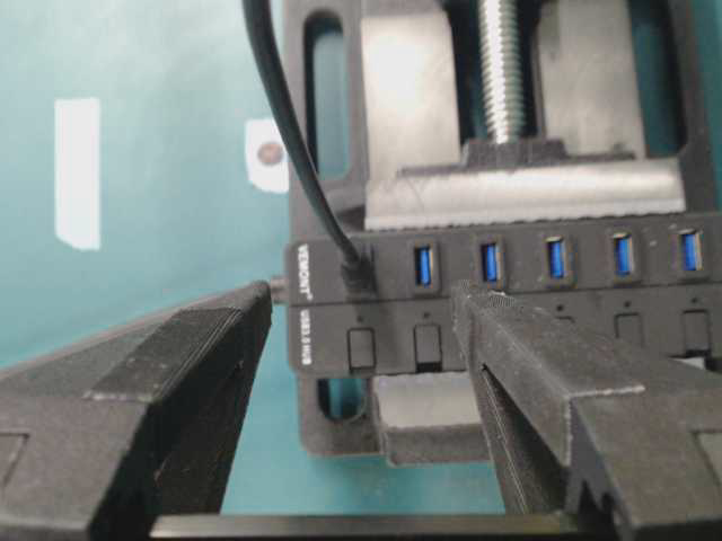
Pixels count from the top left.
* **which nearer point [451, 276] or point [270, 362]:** Point [451, 276]
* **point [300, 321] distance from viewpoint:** 0.231 meters
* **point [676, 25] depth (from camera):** 0.288 meters
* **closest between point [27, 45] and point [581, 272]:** Point [581, 272]
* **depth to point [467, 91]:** 0.293 meters
